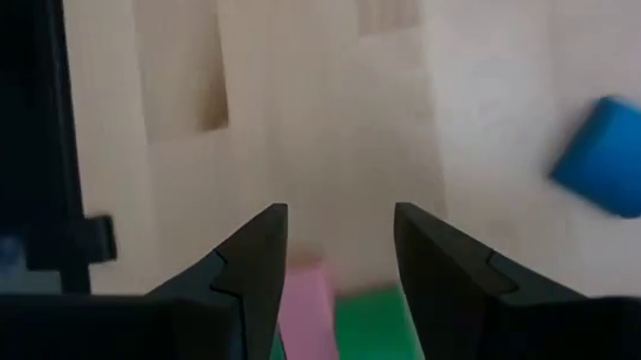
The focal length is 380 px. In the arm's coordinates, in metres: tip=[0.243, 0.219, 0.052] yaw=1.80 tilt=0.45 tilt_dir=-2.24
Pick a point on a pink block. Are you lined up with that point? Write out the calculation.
Pink block: at (307, 307)
Where the gripper would land: (370, 193)
Offset right in the image ~ -0.025 m
Offset up in the image ~ -0.049 m
Image right, in the arm's axes = (cos(yaw), sin(yaw)) = (cos(1.80), sin(1.80)) = (-0.227, 0.974)
Image up, in the arm's axes = (-sin(yaw), cos(yaw)) = (-0.974, -0.227)
Move = offset right * image right + offset up * image up = -0.025 * (-0.227, 0.974) + (-0.049) * (-0.974, -0.227) = (0.053, -0.013) m
Target = tip + move = (0.243, 0.219) + (0.053, -0.013) = (0.296, 0.206) m
Length of the move = sqrt(0.053**2 + (-0.013)**2) = 0.055 m
Lined up (within 0.02 m)? 0.055 >= 0.02, so no
